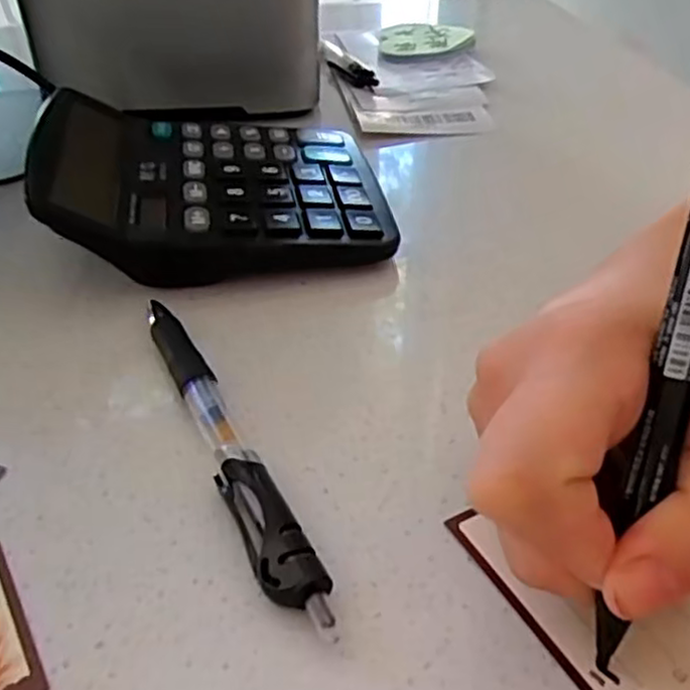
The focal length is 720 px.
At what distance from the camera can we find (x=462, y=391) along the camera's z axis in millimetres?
241

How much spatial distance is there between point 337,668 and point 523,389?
0.261ft

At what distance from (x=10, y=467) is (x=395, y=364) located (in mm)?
128

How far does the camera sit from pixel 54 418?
0.23m

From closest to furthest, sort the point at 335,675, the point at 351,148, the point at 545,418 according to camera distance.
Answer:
1. the point at 545,418
2. the point at 335,675
3. the point at 351,148

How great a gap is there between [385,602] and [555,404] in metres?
0.07

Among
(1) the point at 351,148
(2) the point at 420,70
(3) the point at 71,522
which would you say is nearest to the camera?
(3) the point at 71,522

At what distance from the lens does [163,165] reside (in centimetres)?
31.4

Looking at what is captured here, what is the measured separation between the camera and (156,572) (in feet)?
0.63

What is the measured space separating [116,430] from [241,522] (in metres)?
0.06

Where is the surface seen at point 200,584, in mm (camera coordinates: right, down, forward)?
(-37, 62, 187)

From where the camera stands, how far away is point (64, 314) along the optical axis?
0.28 m

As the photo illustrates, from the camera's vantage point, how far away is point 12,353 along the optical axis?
0.26 metres

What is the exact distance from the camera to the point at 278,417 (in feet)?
0.77

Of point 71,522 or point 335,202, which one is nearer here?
point 71,522

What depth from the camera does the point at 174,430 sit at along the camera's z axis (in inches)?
9.05

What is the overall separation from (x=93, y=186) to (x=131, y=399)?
9.5 cm

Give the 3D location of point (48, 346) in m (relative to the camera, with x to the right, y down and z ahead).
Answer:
(-0.108, 0.000, 0.264)

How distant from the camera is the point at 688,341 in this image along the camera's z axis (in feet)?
0.48

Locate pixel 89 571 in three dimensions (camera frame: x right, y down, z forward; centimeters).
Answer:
(-6.8, 6.0, 19.1)

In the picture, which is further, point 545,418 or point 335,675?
point 335,675

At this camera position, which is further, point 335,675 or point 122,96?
point 122,96

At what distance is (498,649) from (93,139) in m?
0.26
